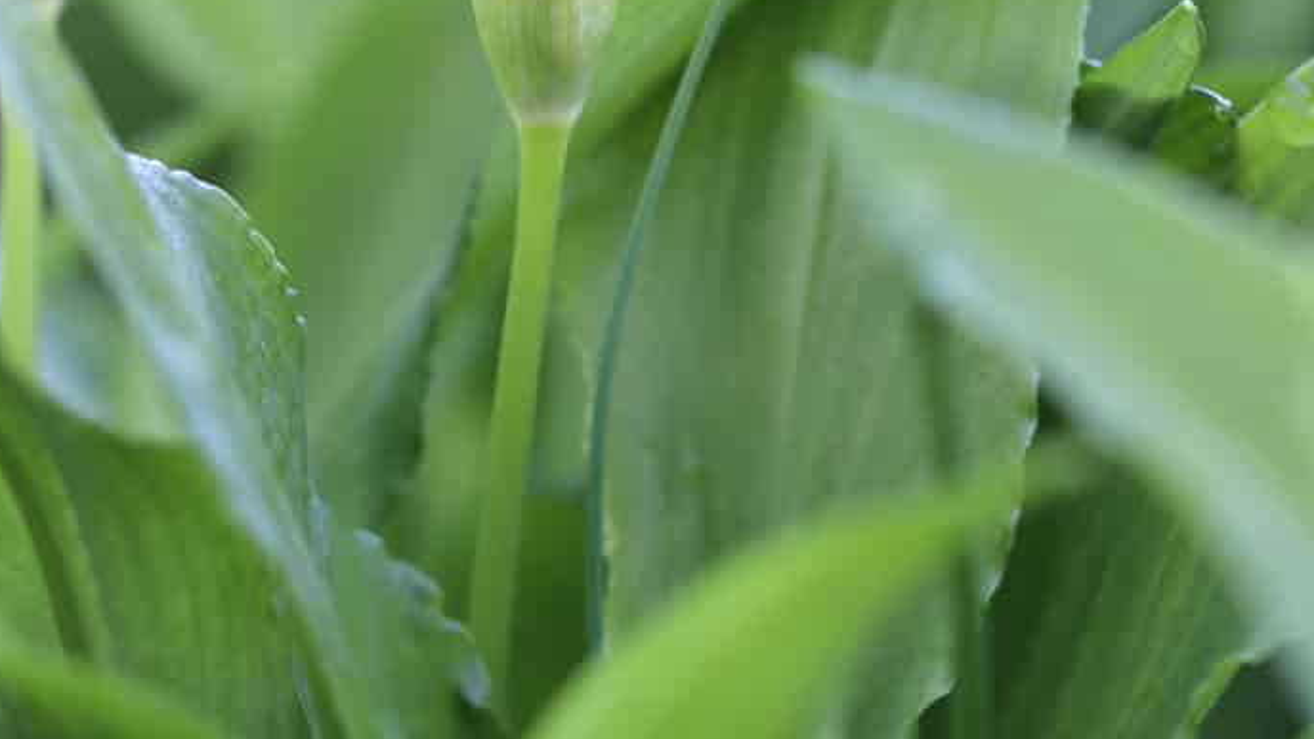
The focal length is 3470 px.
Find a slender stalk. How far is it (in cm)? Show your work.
Location: (514, 388)
Endpoints: (491, 673), (547, 126)
Size in the image = sqrt((547 - 491)^2 + (673 - 126)^2) = 550 px
Real size: about 3.3 cm
Distance from the camera = focal length * real size / size in the image = 3470 * 3.3 / 550 = 20.8 cm
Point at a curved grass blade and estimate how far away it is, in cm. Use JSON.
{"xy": [656, 186], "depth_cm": 19.7}
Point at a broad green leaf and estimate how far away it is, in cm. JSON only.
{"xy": [805, 251], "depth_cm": 21.8}
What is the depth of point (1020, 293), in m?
0.15
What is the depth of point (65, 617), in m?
0.20
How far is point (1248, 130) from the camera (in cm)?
21.2
